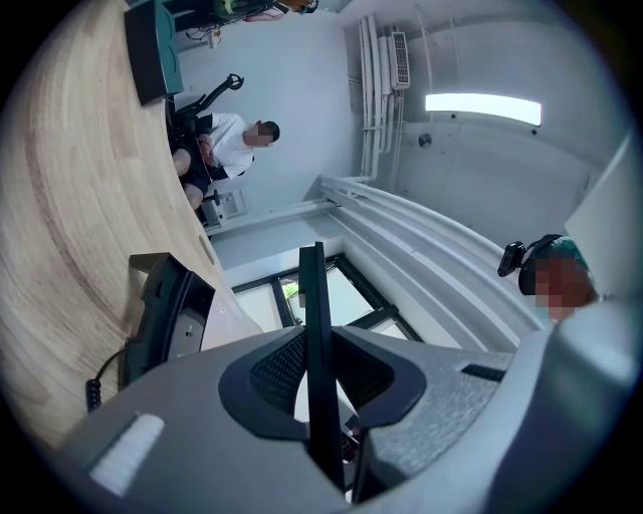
- Is the camera closer to the surface at [285, 235] than to the surface at [204, 272]? True or false?
- False.
- Find the distance between the surface at [354, 155] and the surface at [401, 311]. (Unit: feet)
- Just about 8.1 ft.
- Between the surface at [340, 315] and the surface at [401, 311], which is further from where the shot was taken?
- The surface at [340, 315].
